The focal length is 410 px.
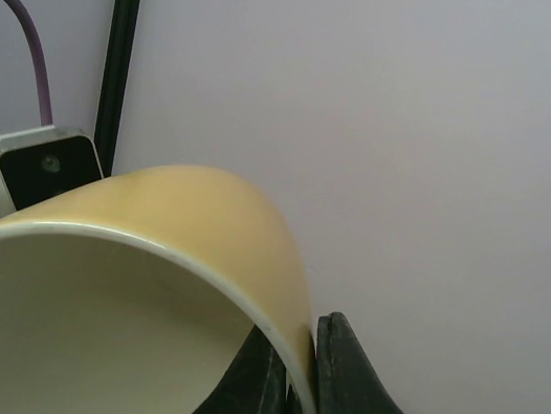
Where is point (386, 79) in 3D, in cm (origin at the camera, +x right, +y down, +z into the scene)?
(13.3, -15.3, 48.0)

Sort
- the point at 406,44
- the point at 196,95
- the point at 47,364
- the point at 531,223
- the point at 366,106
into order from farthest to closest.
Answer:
1. the point at 196,95
2. the point at 366,106
3. the point at 406,44
4. the point at 531,223
5. the point at 47,364

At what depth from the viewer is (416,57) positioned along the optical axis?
18.03 inches

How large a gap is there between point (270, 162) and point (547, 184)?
13.32 inches

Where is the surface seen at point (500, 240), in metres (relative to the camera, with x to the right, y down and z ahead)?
(0.241, 0.036, 0.429)

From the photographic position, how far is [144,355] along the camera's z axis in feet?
0.456

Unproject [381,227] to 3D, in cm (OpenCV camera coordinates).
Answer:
(13.1, 2.5, 50.1)

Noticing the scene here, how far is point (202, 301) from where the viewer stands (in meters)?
0.143

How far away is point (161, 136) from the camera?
70.2 cm

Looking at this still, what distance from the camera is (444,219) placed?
459 mm

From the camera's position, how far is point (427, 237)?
18.55 inches

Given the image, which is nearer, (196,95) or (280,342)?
(280,342)

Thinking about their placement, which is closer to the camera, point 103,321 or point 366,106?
point 103,321

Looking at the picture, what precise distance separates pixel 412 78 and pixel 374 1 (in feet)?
0.352

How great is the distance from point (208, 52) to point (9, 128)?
333mm

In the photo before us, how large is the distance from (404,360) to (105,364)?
1.455 ft

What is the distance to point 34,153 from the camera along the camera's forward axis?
0.651ft

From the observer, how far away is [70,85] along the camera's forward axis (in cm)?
70.2

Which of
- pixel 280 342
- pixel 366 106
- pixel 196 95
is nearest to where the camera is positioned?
pixel 280 342

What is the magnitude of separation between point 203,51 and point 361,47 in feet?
0.868

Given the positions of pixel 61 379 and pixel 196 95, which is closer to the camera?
pixel 61 379

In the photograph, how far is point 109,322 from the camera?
13.7cm

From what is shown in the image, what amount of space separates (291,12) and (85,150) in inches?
16.77
